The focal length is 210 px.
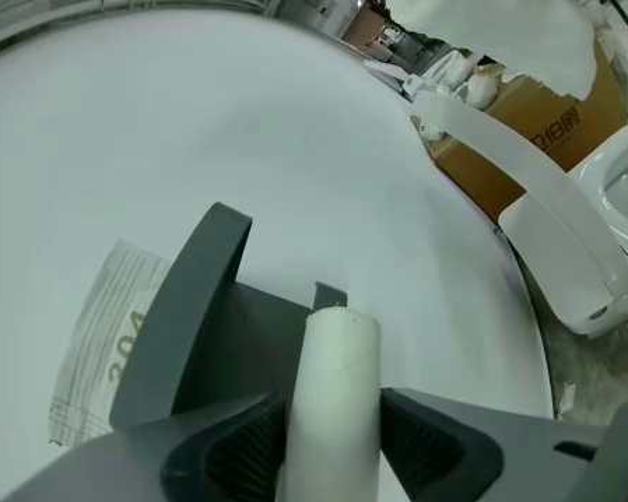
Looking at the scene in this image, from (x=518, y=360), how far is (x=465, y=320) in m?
0.264

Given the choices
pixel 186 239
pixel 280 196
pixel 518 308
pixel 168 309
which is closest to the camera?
pixel 168 309

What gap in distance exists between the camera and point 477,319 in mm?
318

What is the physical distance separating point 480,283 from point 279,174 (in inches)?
18.52

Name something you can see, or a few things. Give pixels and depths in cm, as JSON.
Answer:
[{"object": "holder", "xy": [195, 326], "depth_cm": 7.2}, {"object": "old roll", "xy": [330, 424], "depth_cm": 6.4}]

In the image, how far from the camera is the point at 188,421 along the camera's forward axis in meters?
0.045

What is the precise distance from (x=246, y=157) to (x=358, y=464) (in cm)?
31.6

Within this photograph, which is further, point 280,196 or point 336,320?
point 280,196

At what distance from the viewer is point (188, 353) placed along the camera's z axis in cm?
6.5

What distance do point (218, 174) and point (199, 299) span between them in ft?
0.652

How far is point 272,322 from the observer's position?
0.168 m

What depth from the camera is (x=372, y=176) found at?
15.64 inches

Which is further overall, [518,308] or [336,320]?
[518,308]

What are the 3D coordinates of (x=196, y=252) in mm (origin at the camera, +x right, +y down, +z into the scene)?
(-52, -1, 89)

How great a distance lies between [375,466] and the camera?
0.059 m

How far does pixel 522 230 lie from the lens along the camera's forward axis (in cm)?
43.4

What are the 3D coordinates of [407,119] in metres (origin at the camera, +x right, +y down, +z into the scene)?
(0.434, -0.652, 0.907)

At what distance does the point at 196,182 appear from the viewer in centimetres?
21.3
